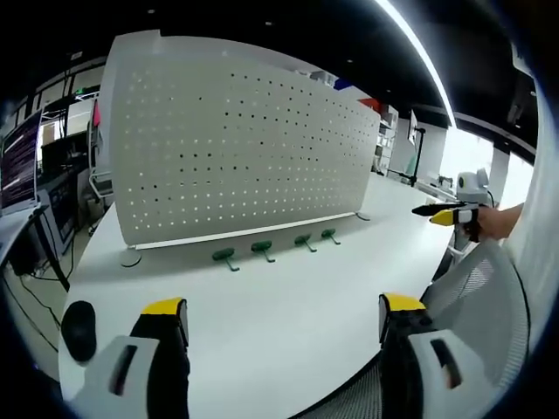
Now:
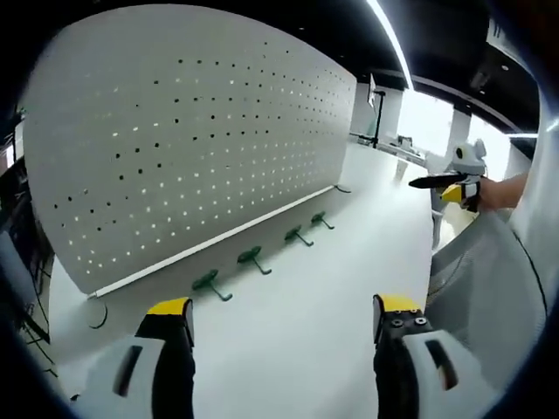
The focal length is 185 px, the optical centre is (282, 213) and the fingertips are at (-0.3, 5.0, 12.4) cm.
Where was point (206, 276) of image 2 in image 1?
[224, 251]
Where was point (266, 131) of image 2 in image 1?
[292, 157]
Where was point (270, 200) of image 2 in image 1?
[290, 212]
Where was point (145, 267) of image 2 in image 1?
[180, 238]
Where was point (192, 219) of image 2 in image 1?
[224, 212]
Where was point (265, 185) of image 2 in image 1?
[286, 199]
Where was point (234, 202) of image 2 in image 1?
[259, 207]
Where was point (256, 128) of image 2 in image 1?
[283, 154]
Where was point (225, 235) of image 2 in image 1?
[248, 231]
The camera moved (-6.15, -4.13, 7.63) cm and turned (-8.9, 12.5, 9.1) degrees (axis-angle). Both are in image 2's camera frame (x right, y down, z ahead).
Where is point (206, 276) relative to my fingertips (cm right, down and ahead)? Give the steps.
Match in image 1: (224, 251)
Lens distortion: too large to triangulate
Estimated depth ≈ 22.7 cm
Right of the camera ≈ -10.4 cm
Down from the camera ≈ 8.7 cm
Offset = (right, down, depth) - fingertips = (-10.4, 8.7, 22.7) - (-0.3, 5.0, 12.4) = (-10.1, 3.7, 10.3) cm
Between the fingers? no
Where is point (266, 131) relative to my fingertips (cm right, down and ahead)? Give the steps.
Match in image 1: (292, 157)
Lens distortion: small
Corrected for the turn = (292, 157) rotated by (8.9, -12.5, -9.1) degrees = (239, 125)
Disparity in x = 239 - 266 = -27 px
Pixels from centre = 239 - 282 = -43 px
Depth = (focal length · move right - pixels from centre · move ahead) / disparity = (185 · (-6.15) - (-43) · 7.63) / (-27) = (-1137.75 - (-328.09)) / (-27) = -809.66 / (-27) = 30.0 cm
Right of the camera ≈ -2.7 cm
Down from the camera ≈ -14.3 cm
Offset = (right, down, depth) - fingertips = (-2.7, -14.3, 30.0) - (-0.3, 5.0, 12.4) = (-2.4, -19.3, 17.6) cm
Between the fingers? no
